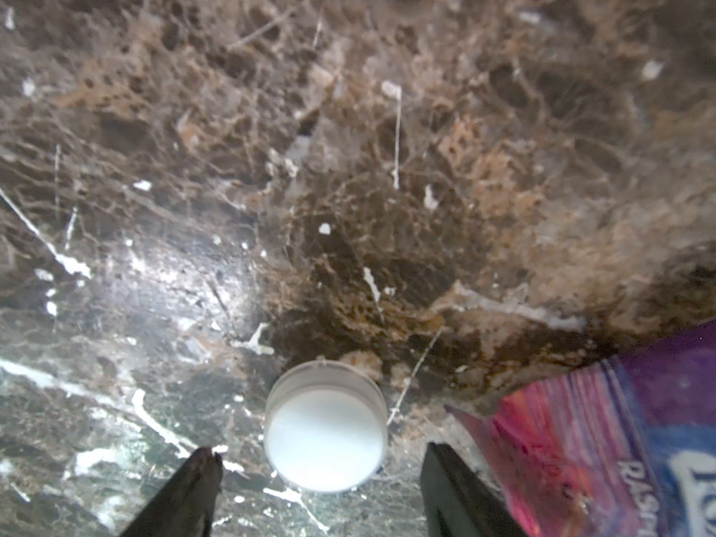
The real-world width of the loose white cap is close to 39 mm.
The picture puts the loose white cap at a depth of 104 mm.
